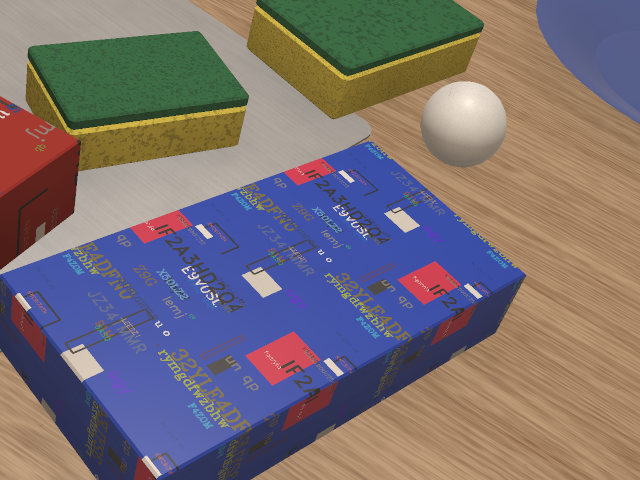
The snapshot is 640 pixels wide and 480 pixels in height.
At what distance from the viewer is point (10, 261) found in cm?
38.0

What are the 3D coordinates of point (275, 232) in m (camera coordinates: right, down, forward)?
(-0.017, -0.003, 0.374)

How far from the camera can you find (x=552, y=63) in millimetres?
607

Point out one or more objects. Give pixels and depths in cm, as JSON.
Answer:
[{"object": "sponge", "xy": [137, 96], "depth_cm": 42.7}]

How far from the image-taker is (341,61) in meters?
0.482

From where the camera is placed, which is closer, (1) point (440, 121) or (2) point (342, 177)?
(2) point (342, 177)

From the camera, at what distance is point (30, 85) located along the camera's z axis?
0.441 m

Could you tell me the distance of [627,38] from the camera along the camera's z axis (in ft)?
2.129

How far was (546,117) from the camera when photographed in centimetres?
55.9

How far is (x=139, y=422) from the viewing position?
29.7 cm

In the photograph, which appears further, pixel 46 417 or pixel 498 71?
pixel 498 71

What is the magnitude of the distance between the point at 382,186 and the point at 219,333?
0.114 meters

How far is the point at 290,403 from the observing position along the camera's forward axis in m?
0.316

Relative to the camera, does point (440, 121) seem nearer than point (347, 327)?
No

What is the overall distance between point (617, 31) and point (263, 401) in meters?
0.443

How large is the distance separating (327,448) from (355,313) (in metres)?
0.050

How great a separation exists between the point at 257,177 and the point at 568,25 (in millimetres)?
272

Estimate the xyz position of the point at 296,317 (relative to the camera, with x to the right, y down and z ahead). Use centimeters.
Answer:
(-0.8, 2.7, 34.5)
